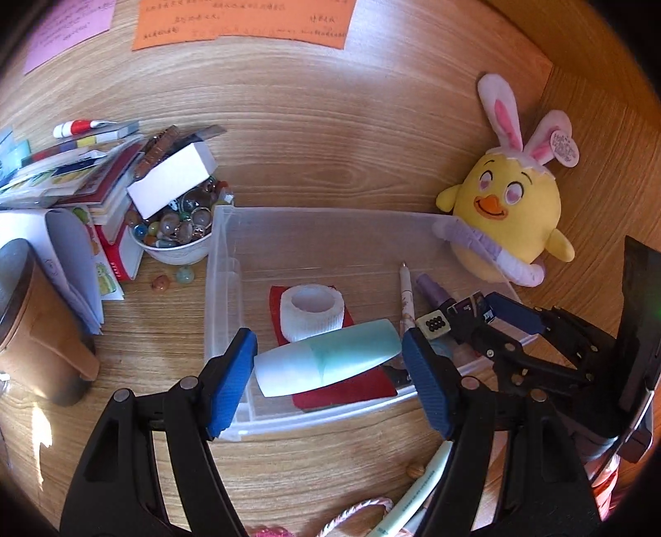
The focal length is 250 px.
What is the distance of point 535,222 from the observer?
0.713 ft

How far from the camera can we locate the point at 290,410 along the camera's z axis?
0.538 ft

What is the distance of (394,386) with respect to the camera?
0.400ft

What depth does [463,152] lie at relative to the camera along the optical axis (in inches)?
11.81

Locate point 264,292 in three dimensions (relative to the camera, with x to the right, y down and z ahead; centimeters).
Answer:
(-6.2, 2.4, 23.2)

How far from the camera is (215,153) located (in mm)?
231

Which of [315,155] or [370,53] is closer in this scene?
[370,53]

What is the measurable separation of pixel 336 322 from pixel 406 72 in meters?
0.263

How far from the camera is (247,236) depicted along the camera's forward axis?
21.2cm

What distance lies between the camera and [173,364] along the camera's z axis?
166mm

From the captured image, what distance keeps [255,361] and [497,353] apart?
0.131 metres

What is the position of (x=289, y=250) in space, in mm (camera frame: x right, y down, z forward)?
(-38, -15, 236)

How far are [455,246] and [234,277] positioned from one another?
243 millimetres

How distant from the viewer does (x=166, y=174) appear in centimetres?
16.4

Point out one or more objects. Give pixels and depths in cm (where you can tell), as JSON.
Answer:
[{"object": "pen", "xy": [407, 298], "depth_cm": 24.5}, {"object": "red packet", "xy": [372, 388], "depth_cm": 11.9}, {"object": "brown lidded mug", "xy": [29, 322]}, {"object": "braided band", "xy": [349, 512]}, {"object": "white tape roll", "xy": [312, 312], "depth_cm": 13.7}, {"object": "clear plastic bin", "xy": [331, 219]}]

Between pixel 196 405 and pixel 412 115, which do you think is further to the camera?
pixel 412 115

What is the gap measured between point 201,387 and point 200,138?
8.64 inches

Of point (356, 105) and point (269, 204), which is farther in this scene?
point (269, 204)
